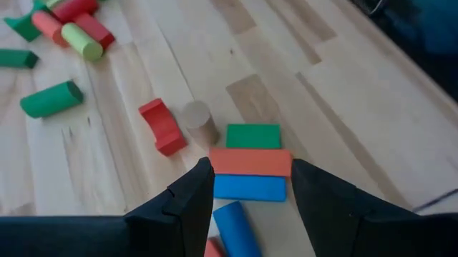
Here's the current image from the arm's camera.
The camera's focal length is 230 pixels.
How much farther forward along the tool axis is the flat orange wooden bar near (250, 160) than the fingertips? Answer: Looks like 13.0 centimetres.
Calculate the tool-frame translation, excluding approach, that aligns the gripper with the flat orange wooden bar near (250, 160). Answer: Go 1.0 centimetres to the right and 6.2 centimetres down.
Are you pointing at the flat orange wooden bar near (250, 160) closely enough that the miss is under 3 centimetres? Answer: No.
